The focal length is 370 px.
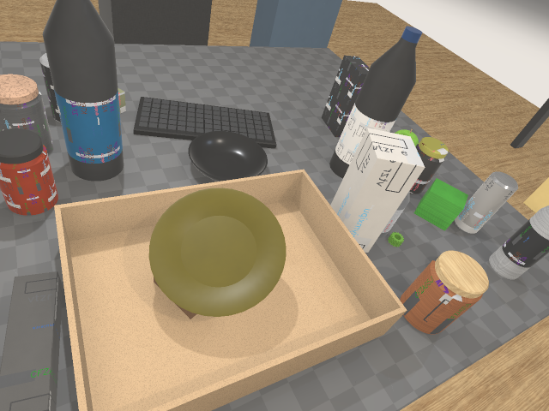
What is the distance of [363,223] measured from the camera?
607 mm

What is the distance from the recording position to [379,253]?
0.67m

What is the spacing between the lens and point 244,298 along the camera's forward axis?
474mm

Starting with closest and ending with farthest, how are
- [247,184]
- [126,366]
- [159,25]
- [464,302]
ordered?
[126,366] < [464,302] < [247,184] < [159,25]

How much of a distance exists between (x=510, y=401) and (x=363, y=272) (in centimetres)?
150.4

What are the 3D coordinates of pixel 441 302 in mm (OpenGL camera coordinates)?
(235, -137, -515)

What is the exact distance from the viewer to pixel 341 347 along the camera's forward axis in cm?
48.9

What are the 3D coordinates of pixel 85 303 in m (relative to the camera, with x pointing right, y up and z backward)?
(-0.249, -0.129, -0.481)

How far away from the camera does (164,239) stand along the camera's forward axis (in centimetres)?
49.3

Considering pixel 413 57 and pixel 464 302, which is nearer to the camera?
pixel 464 302

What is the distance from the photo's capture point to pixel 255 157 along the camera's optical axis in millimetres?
760

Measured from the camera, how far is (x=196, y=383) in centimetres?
44.4

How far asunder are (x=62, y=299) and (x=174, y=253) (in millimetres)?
157

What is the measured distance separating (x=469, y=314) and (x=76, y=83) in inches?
27.98

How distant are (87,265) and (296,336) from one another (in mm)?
314

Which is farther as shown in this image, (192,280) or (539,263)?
(539,263)

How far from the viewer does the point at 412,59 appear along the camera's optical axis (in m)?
0.64
